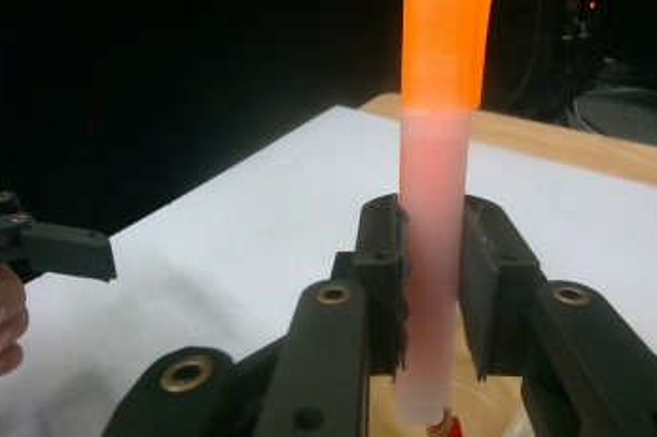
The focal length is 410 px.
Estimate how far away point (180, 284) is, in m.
0.34
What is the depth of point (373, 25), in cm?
130.4
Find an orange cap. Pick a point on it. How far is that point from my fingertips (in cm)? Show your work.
Where the fingertips would meet: at (420, 233), depth ≈ 11.2 cm
Orange cap: at (447, 6), depth ≈ 7.7 cm
Ahead = object depth − fingertip depth = 7.7 − 11.2 = -3.5 cm
Right of the fingertips ≈ 0.2 cm
Down from the fingertips ≈ -4.5 cm
Total distance = √(ahead² + right² + down²) = √((-3.5)² + 0.2² + (-4.5)²) = 5.7 cm
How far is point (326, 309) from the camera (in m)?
0.07
